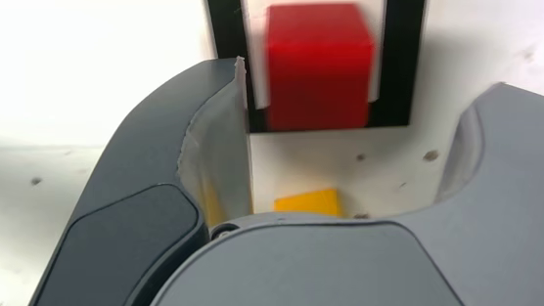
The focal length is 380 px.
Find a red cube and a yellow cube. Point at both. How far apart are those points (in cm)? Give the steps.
Red cube: pixel (316, 64), depth ≈ 14.0 cm
Yellow cube: pixel (306, 200), depth ≈ 23.8 cm
Difference in the image plane ≈ 7.8 cm
Depth difference = 23.8 − 14.0 = 9.8 cm
Total distance = √(difference in the image plane² + depth difference²) = √(7.8² + 9.8²) = 12.5 cm
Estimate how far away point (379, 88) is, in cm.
19.2
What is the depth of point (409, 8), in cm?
16.8
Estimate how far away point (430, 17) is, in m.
0.17
